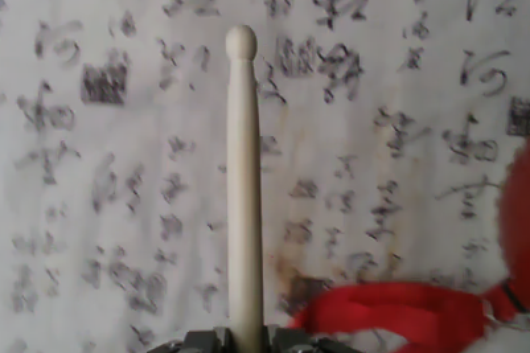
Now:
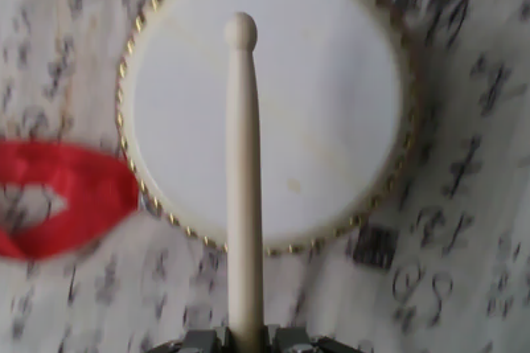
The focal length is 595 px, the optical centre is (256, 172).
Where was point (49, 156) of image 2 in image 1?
[391, 300]
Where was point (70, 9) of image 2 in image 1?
[391, 154]
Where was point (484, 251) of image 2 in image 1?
out of view
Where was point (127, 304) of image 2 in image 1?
out of view
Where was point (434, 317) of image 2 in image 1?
out of view
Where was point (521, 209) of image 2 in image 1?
out of view
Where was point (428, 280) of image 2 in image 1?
out of view
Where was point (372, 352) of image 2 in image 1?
out of view
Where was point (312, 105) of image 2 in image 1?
out of view
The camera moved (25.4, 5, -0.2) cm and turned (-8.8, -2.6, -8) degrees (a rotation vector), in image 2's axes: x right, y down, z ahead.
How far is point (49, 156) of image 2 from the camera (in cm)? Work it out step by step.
Match in image 1: (391, 300)
Lens distortion: small
With the camera's turn undone = (391, 300) rotated by (8.8, 2.6, 8) degrees = (404, 227)
Shift in x = 404 - 49 = 355 px
Pixels from centre = 404 - 256 = 148 px
Depth = (focal length * move right - pixels from centre * move ahead) / shift = (595 * 25.4 - 148 * (-0.2)) / 355 = (15113 - (-29.6)) / 355 = 15142.6 / 355 = 42.7 cm
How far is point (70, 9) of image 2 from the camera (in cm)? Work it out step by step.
Match in image 1: (391, 154)
Lens distortion: small
With the camera's turn undone = (391, 154) rotated by (8.8, 2.6, 8) degrees = (430, 82)
Shift in x = 430 - 70 = 360 px
Pixels from centre = 430 - 256 = 174 px
Depth = (focal length * move right - pixels from centre * move ahead) / shift = (595 * 25.4 - 174 * (-0.2)) / 360 = (15113 - (-34.8)) / 360 = 15147.8 / 360 = 42.1 cm
